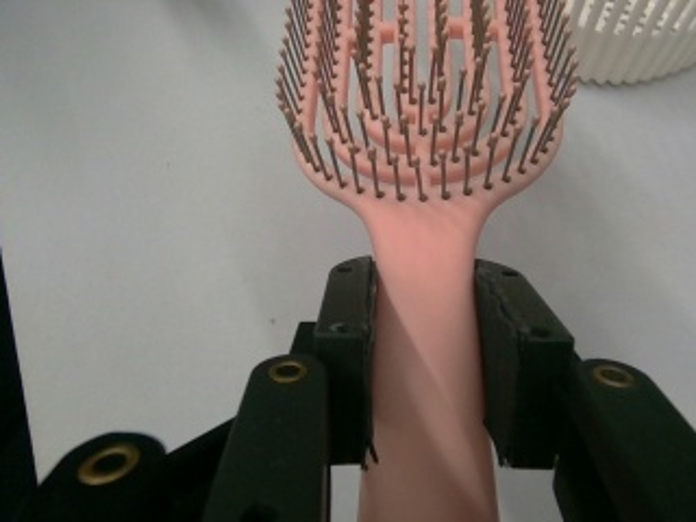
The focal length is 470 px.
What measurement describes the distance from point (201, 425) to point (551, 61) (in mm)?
157

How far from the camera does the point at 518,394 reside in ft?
0.233

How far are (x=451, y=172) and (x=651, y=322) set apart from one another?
12.3 cm

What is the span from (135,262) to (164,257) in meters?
0.012

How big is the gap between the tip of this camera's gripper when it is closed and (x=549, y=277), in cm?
9.5

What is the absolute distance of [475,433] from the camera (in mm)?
82

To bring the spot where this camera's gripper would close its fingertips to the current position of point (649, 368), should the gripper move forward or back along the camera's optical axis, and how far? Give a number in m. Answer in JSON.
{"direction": "forward", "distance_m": 0.050}

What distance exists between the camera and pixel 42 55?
0.914 feet

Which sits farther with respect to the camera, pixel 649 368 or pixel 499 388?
pixel 649 368

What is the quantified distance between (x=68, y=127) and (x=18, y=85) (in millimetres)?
50

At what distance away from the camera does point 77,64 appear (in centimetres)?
27.2

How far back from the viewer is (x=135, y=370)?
18.4cm

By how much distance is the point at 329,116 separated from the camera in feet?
0.312

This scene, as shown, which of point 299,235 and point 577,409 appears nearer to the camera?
point 577,409

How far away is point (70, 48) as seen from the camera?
0.915ft

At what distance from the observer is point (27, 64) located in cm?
27.6

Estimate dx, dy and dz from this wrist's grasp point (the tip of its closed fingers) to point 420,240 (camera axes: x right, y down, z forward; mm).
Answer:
(-1, -11, -16)

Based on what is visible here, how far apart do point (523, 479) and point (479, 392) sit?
8.9 centimetres

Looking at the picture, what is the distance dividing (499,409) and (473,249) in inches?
1.31

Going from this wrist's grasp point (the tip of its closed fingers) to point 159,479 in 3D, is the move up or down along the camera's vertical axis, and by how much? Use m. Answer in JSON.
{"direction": "down", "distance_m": 0.019}

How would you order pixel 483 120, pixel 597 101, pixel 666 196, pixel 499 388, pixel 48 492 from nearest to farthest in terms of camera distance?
pixel 48 492
pixel 499 388
pixel 483 120
pixel 666 196
pixel 597 101

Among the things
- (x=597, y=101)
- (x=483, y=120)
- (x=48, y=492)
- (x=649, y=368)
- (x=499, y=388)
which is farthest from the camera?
(x=597, y=101)

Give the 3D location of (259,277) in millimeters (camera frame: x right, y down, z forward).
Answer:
(-36, 7, 196)

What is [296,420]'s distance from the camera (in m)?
0.060

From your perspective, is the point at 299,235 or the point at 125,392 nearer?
the point at 125,392

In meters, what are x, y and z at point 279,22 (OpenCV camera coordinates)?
(-0.038, -0.135, 0.269)

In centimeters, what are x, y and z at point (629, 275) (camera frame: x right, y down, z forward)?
(11.1, 0.6, 17.8)
